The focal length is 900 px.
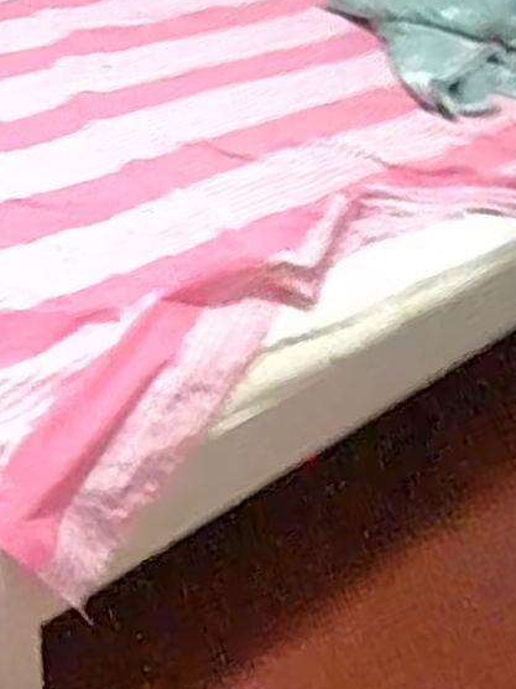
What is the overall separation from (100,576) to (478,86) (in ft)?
3.63

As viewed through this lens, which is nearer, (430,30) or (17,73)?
(17,73)

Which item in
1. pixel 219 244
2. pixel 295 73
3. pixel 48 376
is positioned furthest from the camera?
pixel 295 73

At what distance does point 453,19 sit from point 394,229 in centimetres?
61.5

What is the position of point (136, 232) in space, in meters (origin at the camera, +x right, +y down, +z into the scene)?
(-0.173, -0.159, 1.270)

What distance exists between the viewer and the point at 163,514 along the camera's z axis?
3.651 feet

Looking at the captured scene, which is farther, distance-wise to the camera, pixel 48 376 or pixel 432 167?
pixel 432 167

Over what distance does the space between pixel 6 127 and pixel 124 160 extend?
0.21 meters

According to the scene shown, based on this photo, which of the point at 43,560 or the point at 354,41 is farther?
the point at 354,41

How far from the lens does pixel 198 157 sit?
140.8 cm

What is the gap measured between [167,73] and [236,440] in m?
0.79

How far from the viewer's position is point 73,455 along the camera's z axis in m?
0.97

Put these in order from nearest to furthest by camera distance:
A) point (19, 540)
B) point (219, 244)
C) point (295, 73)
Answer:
point (19, 540) < point (219, 244) < point (295, 73)

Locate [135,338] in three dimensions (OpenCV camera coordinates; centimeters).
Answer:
(-14.8, -0.7, 108.2)

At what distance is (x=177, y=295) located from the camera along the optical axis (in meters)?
1.14

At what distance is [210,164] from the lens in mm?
1398

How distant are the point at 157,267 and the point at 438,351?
1.468 feet

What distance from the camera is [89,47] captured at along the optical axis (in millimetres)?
1626

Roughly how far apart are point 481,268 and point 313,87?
1.552 ft

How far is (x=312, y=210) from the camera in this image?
52.90 inches

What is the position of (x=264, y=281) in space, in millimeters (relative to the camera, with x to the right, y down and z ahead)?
(8, -81, 1161)

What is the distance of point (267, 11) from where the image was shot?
175.9 cm

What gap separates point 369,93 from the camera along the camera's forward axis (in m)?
1.59
